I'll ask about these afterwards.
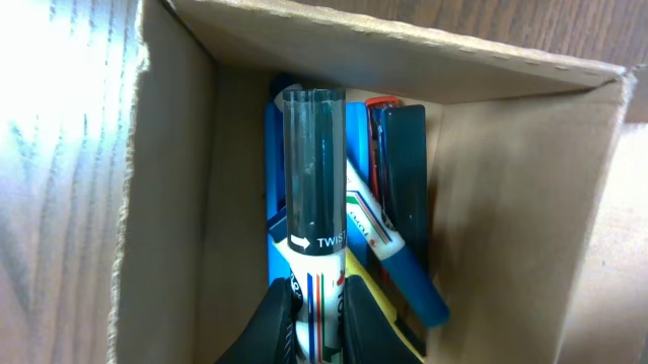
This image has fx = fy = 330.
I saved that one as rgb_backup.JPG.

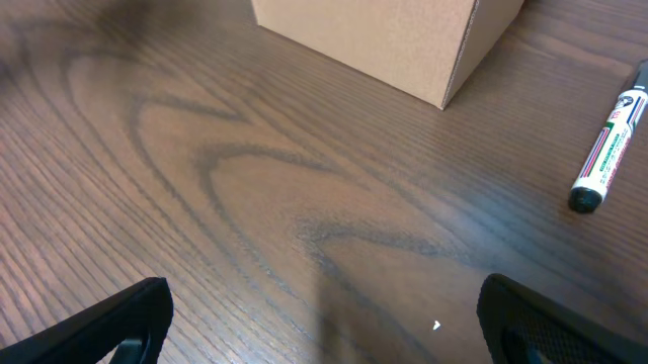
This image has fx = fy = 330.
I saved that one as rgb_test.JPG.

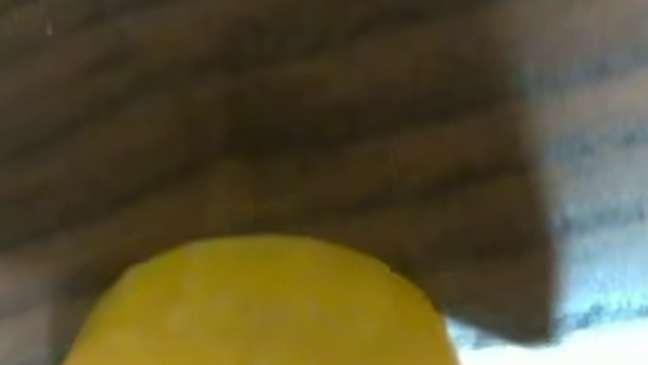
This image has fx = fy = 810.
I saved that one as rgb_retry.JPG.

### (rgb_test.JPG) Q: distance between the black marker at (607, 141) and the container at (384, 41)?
roughly 0.149 m

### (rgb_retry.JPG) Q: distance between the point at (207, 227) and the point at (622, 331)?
roughly 0.057 m

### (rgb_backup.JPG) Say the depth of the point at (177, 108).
roughly 0.108 m

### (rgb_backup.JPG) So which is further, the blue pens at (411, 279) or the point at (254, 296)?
the point at (254, 296)

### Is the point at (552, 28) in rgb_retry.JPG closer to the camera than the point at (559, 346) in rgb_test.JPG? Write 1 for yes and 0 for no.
0

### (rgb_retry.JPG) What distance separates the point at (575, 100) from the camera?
roughly 0.103 m

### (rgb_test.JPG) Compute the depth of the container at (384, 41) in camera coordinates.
roughly 0.222 m

